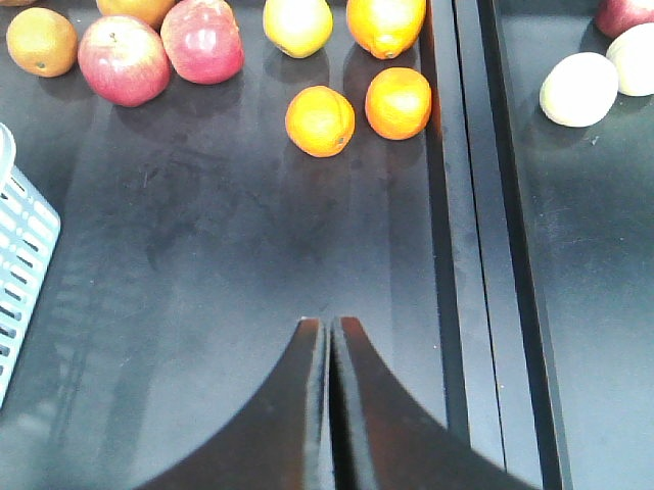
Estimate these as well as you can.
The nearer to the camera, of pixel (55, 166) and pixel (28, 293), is pixel (28, 293).
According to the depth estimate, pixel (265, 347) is 48.6 cm from the camera.
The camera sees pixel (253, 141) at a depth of 58.8 cm.
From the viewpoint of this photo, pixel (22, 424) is 45.8 cm away.
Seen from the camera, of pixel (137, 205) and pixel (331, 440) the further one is pixel (137, 205).
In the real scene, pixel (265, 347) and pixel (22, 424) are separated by 22.3 cm, point to point.
